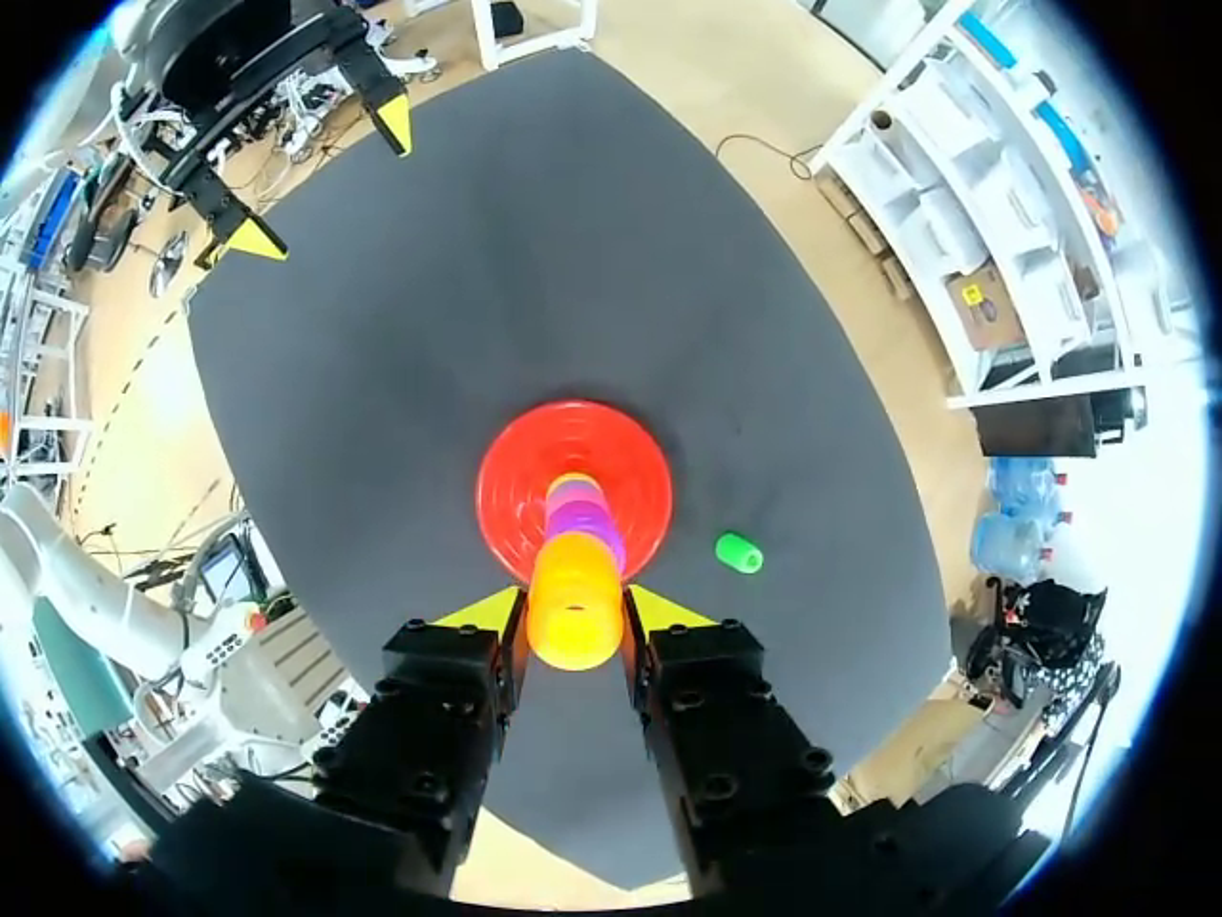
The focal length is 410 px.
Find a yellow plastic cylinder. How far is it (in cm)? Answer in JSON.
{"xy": [575, 600], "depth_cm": 10.5}
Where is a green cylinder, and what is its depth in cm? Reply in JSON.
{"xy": [736, 553], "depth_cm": 33.4}
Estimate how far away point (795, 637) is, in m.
0.38
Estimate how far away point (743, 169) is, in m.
1.14
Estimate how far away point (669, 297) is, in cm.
36.8
